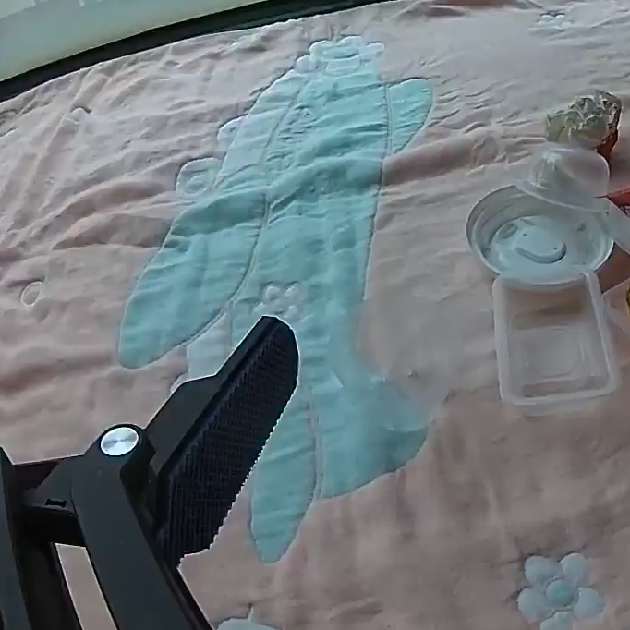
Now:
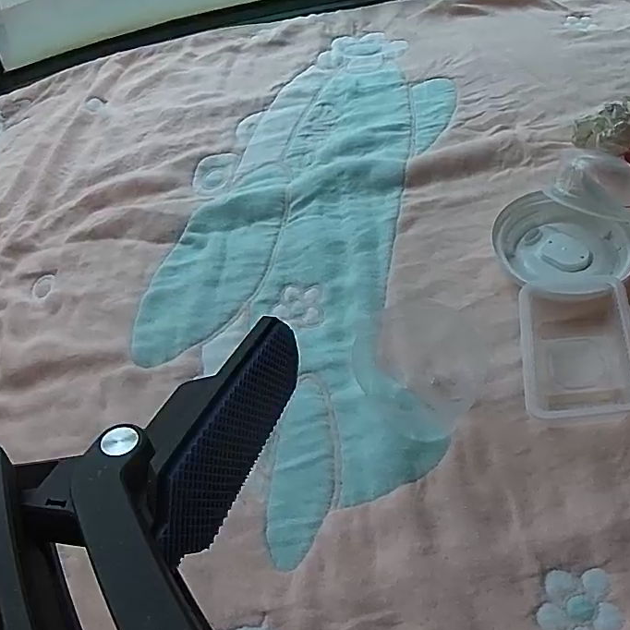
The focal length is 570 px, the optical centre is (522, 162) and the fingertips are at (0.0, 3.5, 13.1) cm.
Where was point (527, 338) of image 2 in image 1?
[501, 328]
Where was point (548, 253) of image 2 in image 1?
[522, 246]
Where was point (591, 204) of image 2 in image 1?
[564, 196]
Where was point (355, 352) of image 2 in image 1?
[333, 347]
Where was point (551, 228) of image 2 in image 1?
[525, 221]
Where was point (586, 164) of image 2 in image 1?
[558, 157]
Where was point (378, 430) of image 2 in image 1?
[358, 422]
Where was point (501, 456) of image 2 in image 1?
[478, 444]
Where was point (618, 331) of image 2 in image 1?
[591, 319]
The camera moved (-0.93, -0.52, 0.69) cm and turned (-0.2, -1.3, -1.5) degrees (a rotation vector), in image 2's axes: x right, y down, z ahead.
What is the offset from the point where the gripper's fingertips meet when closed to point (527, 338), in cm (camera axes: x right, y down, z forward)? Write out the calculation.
In image 1: (501, 328)
Lens distortion: small
With the camera's turn undone = (501, 328) rotated by (0.2, 1.3, 1.5) degrees = (510, 325)
Parallax in x = 510 - 527 = -17 px
Pixels from centre = 510 - 522 = -12 px
Depth = (focal length · move right - pixels from centre · move ahead) / parallax = (570 · (-0.93) - (-12) · 0.69) / (-17) = (-530.1 - (-8.28)) / (-17) = -521.82 / (-17) = 30.7 cm
Right of the camera ≈ 0.3 cm
Down from the camera ≈ 9.8 cm
From the fingertips = (right, down, depth) - fingertips = (0.3, 9.8, 30.7) - (0.0, 3.5, 13.1) = (0.3, 6.3, 17.6) cm
Between the fingers? no
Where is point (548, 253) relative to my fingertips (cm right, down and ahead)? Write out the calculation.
In image 1: (522, 246)
Lens distortion: small
With the camera's turn undone = (522, 246) rotated by (0.2, 1.3, 1.5) degrees = (533, 244)
Parallax in x = 533 - 548 = -15 px
Pixels from centre = 533 - 522 = 11 px
Depth = (focal length · move right - pixels from centre · move ahead) / parallax = (570 · (-0.93) - 11 · 0.69) / (-15) = (-530.1 - 7.59) / (-15) = -537.69 / (-15) = 35.8 cm
Right of the camera = (x - centre x) · depth / focal length = (548 - 522) · 35.8 / 570 = 1.6 cm
Down from the camera = (y - centre y) · depth / focal length = (253 - 162) · 35.8 / 570 = 5.7 cm
From the fingertips = (right, down, depth) - fingertips = (1.6, 5.7, 35.8) - (0.0, 3.5, 13.1) = (1.6, 2.2, 22.7) cm
Between the fingers? no
